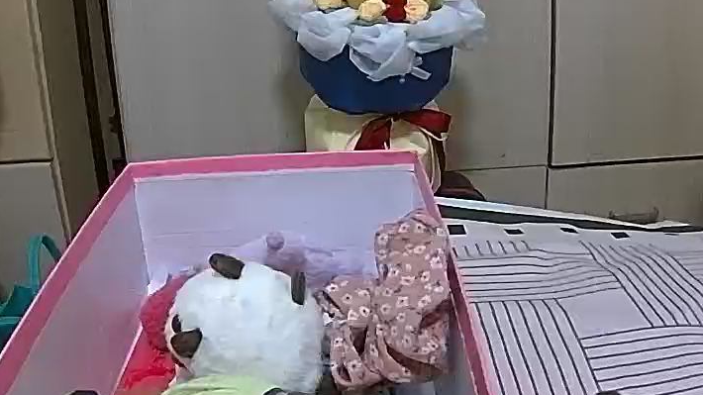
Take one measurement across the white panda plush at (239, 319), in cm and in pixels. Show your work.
True size ≈ 7.7 cm
Opposite edges: (172, 310), (323, 331)
Size in the image = √((323 − 172)² + (331 − 310)²) = 152 px
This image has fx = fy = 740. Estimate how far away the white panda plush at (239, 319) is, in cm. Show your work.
Depth = focal length × true size ÷ size in the image = 740 × 7.7 ÷ 152 = 37.5 cm
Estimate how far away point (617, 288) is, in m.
0.540
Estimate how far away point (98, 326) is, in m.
0.422
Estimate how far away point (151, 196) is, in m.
0.518
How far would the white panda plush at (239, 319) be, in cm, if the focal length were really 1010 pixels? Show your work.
Depth = focal length × true size ÷ size in the image = 1010 × 7.7 ÷ 152 = 51.2 cm
